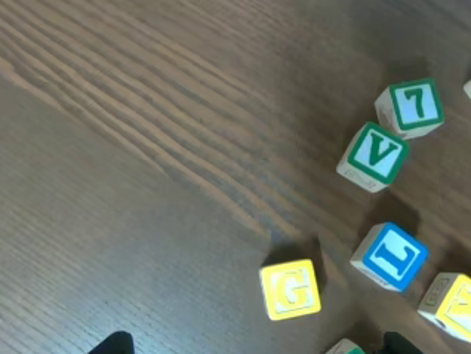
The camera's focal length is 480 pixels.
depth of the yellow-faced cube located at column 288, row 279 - 0.276m
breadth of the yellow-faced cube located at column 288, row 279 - 0.030m
